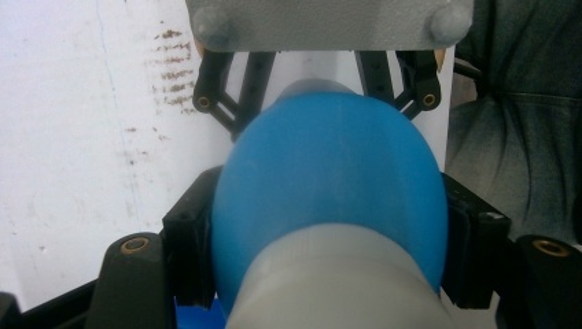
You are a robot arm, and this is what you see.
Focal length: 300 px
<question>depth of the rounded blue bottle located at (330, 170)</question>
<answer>Its depth is about 0.067 m.</answer>
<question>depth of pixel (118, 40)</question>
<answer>Its depth is about 0.259 m.</answer>
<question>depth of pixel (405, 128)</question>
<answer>Its depth is about 0.070 m.</answer>
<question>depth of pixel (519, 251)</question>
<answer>Its depth is about 0.065 m.</answer>
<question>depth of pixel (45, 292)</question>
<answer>Its depth is about 0.331 m.</answer>
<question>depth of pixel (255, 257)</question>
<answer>Its depth is about 0.065 m.</answer>
